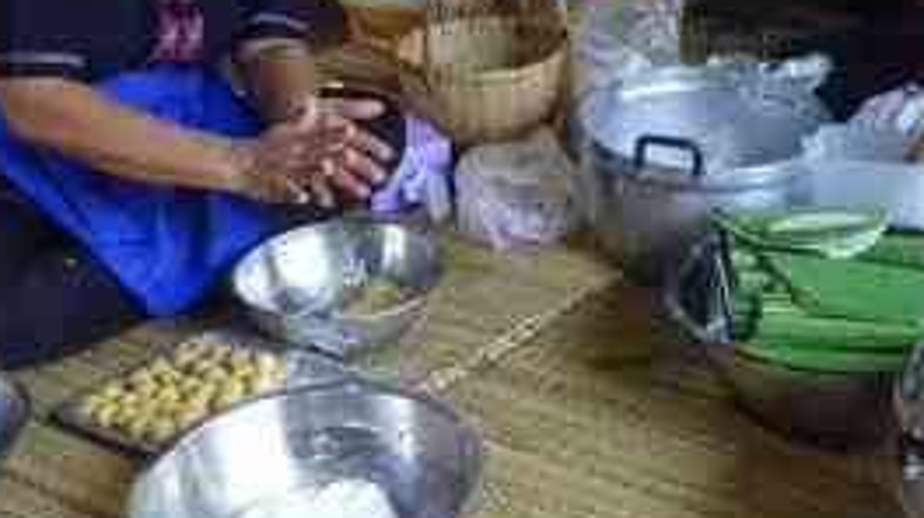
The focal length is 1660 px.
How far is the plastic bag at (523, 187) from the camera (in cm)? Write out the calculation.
Edges: (453, 187), (578, 187)
Physical span ≈ 18.0 cm
Span in pixels = 578 − 453 = 125 px
Distance from the camera = focal length × physical span / span in pixels = 1660 × 18.0 / 125 = 239.0 cm
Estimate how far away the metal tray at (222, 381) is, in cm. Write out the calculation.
Edges: (51, 416), (355, 371)
Physical span ≈ 35.6 cm
Span in pixels = √((355 − 51)² + (416 − 371)²) = 307 px
Distance from the camera = focal length × physical span / span in pixels = 1660 × 35.6 / 307 = 192.5 cm
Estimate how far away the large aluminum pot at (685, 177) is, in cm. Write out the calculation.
Edges: (580, 119), (822, 119)
Physical span ≈ 32.4 cm
Span in pixels = 822 − 580 = 242 px
Distance from the camera = focal length × physical span / span in pixels = 1660 × 32.4 / 242 = 222.2 cm
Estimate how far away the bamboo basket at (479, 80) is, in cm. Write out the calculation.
Edges: (393, 54), (567, 54)
Physical span ≈ 27.2 cm
Span in pixels = 567 − 393 = 174 px
Distance from the camera = focal length × physical span / span in pixels = 1660 × 27.2 / 174 = 259.5 cm
